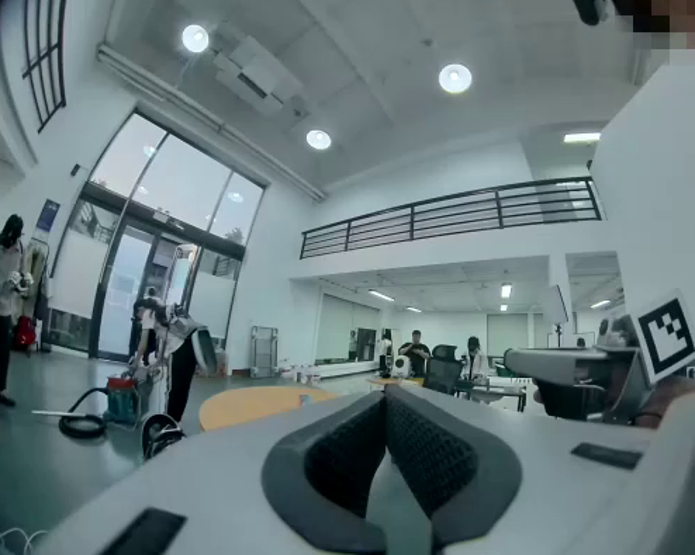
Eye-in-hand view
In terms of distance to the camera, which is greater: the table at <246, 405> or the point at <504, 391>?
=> the point at <504, 391>
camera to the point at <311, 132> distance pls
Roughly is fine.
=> 3.7 m
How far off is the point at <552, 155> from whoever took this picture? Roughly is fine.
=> 2.7 m
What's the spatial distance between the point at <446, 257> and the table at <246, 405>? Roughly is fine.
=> 2.8 m
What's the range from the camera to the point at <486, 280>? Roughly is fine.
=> 3.7 m
